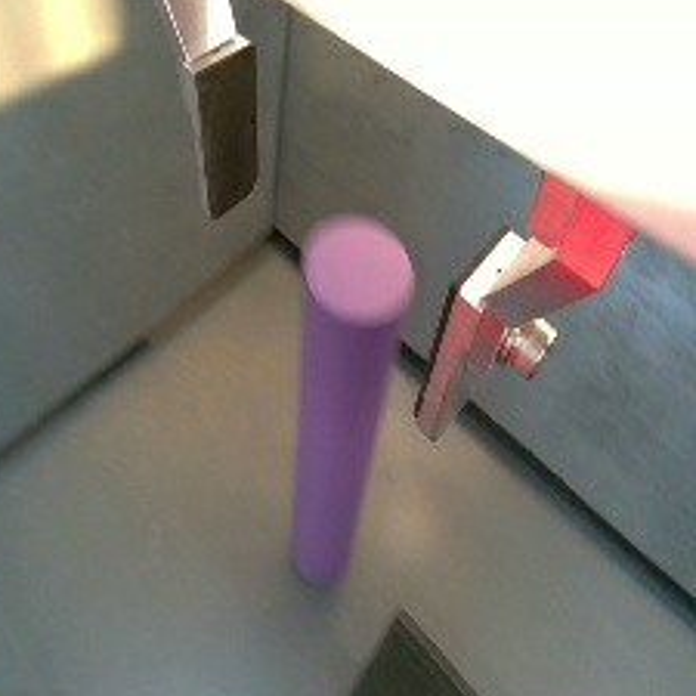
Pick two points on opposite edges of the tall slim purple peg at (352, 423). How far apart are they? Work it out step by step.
Physical size ≈ 13.5 cm
Endpoints: (347, 562), (360, 216)
Apparent size = √((360 − 347)² + (562 − 216)²) = 346 px
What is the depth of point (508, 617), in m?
0.245
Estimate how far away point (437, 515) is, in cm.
27.1
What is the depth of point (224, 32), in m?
0.125
